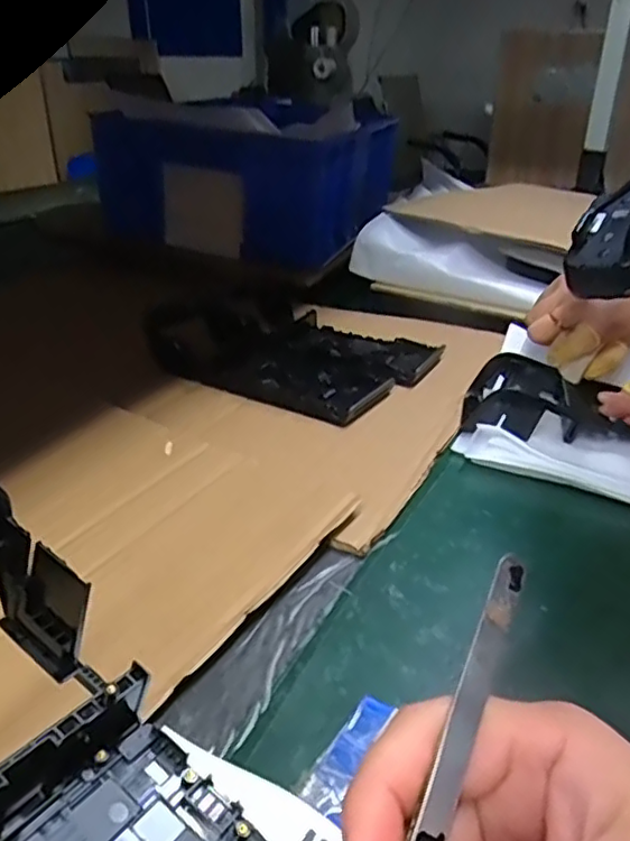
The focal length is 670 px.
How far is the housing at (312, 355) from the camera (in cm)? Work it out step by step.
Opposite edges: (152, 309), (413, 387)
Physical size ≈ 24.5 cm
Size in pixels = √((413 - 152)² + (387 - 309)²) = 272 px
Depth = focal length × physical size / size in pixels = 670 × 24.5 / 272 = 60.3 cm
